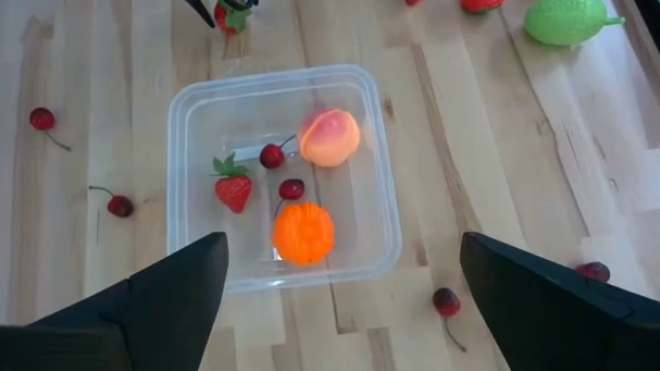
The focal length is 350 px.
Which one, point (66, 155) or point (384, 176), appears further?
point (66, 155)

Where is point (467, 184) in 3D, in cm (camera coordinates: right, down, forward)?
(12.6, -0.1, 32.9)

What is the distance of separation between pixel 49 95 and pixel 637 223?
0.58 metres

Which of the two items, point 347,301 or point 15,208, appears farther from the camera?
point 15,208

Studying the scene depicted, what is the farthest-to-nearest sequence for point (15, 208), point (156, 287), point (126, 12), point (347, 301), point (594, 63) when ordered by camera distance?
point (126, 12), point (594, 63), point (15, 208), point (347, 301), point (156, 287)

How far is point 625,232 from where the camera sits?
1.027 ft

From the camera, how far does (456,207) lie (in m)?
0.32

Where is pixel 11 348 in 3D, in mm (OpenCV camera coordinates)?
(-35, 18, 37)

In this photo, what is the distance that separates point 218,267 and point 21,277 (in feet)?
1.12

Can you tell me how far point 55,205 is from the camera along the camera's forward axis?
0.33 metres

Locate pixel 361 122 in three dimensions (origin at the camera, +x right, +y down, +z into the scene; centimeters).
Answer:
(3.0, -6.1, 34.3)

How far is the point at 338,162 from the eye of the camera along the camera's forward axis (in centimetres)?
31.1

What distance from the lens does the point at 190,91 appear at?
0.28m

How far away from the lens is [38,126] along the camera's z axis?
343mm

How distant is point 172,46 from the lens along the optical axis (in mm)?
379

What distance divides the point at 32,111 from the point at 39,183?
0.271 feet

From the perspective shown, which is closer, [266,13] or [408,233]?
[408,233]

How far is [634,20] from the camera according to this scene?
1.209 ft

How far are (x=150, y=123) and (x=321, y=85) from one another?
0.18m

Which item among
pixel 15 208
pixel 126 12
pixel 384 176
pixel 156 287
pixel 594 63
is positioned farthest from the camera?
pixel 126 12

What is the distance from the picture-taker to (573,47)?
0.36 meters

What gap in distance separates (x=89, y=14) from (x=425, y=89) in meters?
0.38

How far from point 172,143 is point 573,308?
0.27 m
